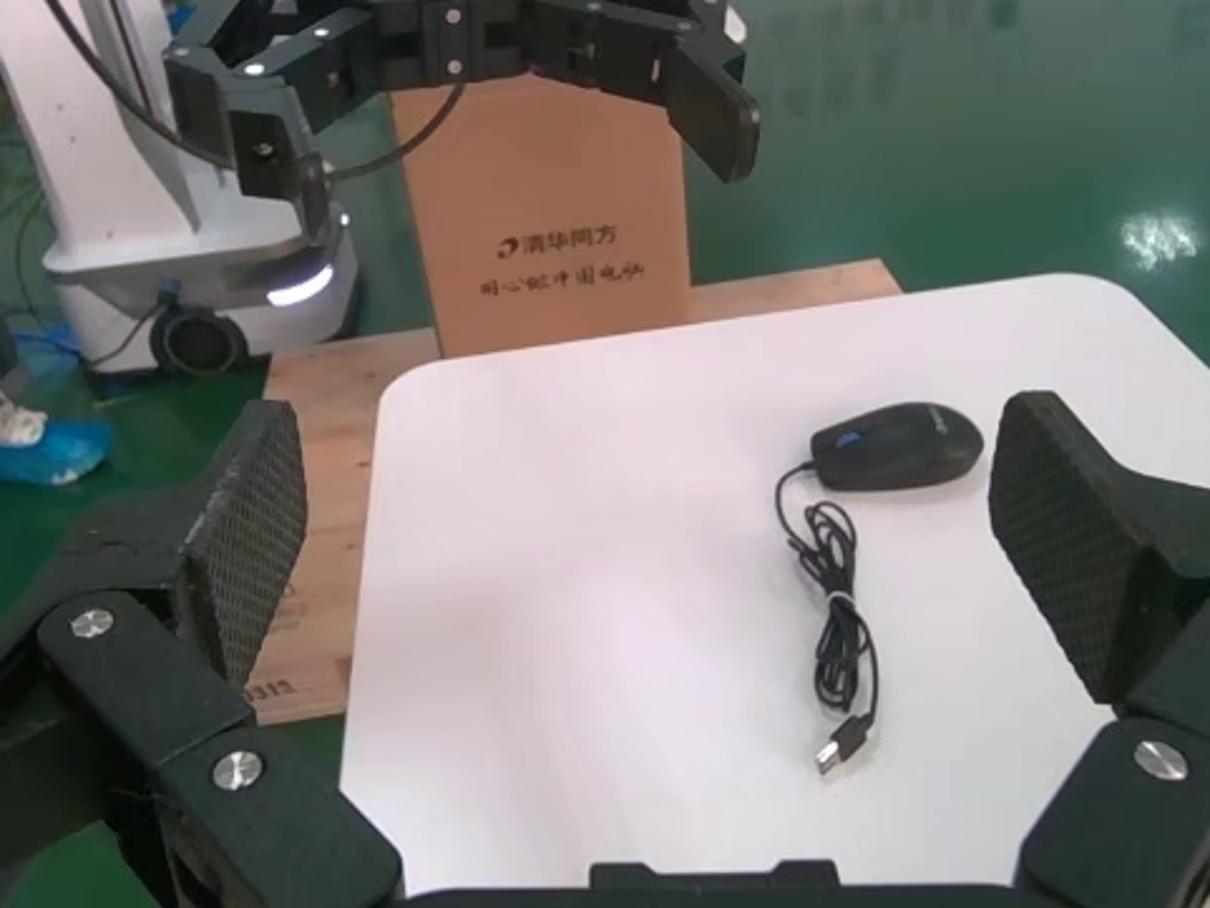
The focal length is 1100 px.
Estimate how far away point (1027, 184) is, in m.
2.33
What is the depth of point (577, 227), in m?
1.52
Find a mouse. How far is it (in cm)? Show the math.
Location: (896, 446)
Opposite edges: (891, 407), (899, 489)
Size in the image = sqrt((899 - 891)^2 + (489 - 407)^2) = 82 px
Real size ≈ 5.2 cm
Depth = focal length * real size / size in the image = 1100 * 5.2 / 82 = 69.8 cm
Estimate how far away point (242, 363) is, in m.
2.20
